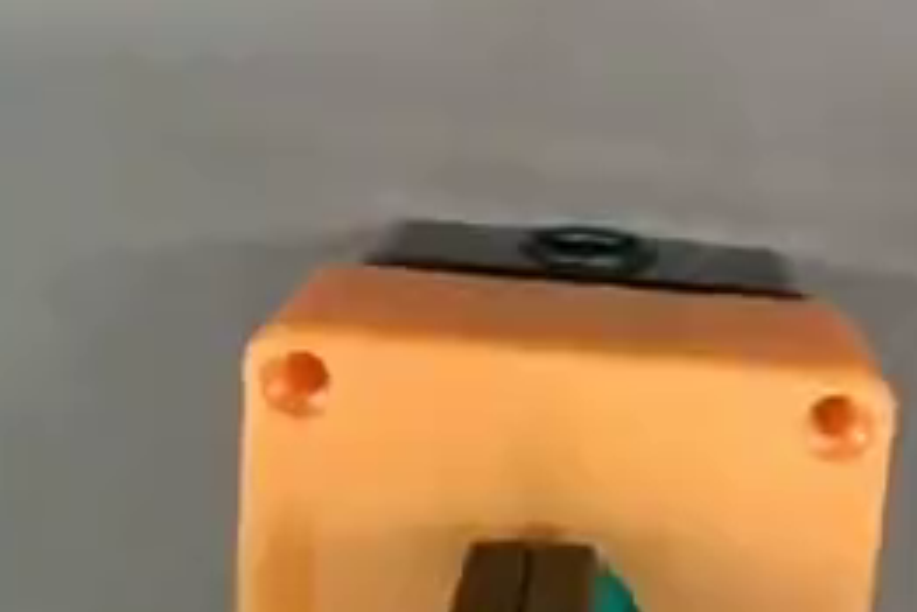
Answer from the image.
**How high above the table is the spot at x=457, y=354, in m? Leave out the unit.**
0.078

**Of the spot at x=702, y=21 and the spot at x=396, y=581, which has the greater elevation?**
spot at x=396, y=581

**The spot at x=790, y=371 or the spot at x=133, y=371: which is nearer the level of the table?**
spot at x=133, y=371

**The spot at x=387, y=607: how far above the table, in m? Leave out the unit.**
0.081

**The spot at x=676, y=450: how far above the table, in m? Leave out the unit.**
0.079

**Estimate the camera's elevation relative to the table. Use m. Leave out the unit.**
0.232

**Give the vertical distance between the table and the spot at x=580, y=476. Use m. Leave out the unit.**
0.079

